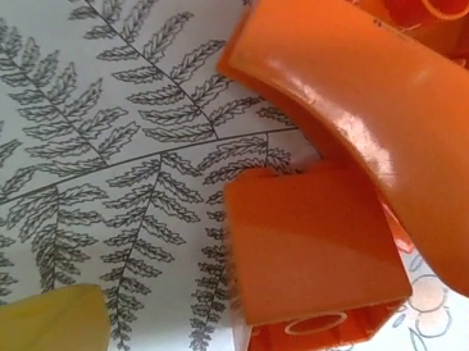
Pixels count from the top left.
how far to strafe and how far to raise or lower to aim at the orange brick
No need to be exact. Use a full sentence. Answer: Aiming the tool tip at the orange brick without moving forward requires 4 millimeters to the right and 8 millimeters up.
camera to the orange brick distance pls
No need to be exact. Use a full sentence. Answer: The picture puts the orange brick at a depth of 93 millimeters.
